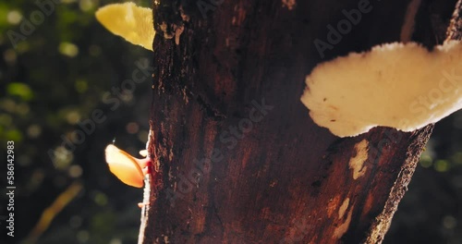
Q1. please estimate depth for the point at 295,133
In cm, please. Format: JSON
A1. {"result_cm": 24.2}

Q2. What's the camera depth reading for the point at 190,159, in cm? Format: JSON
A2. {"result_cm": 26.4}

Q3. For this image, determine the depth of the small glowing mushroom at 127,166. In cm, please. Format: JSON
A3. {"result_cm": 29.7}

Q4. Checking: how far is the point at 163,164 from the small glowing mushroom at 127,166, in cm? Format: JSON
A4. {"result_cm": 2.6}

